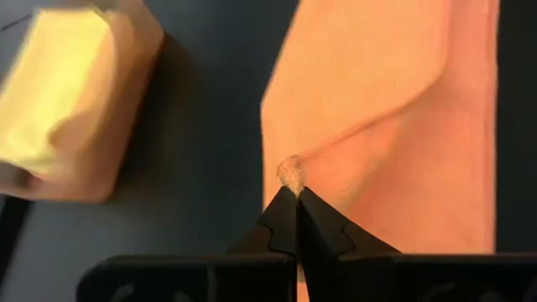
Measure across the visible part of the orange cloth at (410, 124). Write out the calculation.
Actual size ≈ 16.2 cm
Opposite edges: (261, 123), (493, 126)
Size in the image = √((493 − 261)² + (126 − 123)²) = 232 px
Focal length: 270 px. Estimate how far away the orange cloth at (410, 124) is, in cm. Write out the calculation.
Depth = focal length × actual size ÷ size in the image = 270 × 16.2 ÷ 232 = 18.9 cm
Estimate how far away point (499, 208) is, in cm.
15.4
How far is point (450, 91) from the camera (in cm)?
18.5
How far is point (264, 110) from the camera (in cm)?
24.1
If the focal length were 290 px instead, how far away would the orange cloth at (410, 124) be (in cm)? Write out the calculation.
Depth = focal length × actual size ÷ size in the image = 290 × 16.2 ÷ 232 = 20.2 cm
